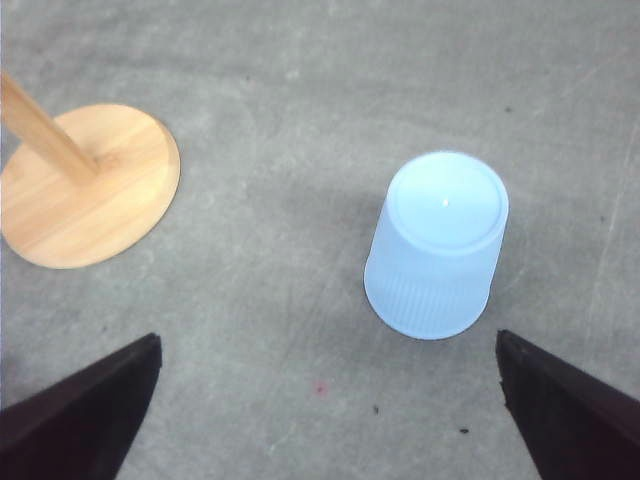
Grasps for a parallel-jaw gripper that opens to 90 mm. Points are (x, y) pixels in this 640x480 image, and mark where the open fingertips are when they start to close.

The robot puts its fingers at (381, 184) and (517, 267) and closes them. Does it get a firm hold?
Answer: Yes

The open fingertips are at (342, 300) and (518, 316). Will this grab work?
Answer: No

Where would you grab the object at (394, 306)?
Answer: [[361, 225], [512, 264]]

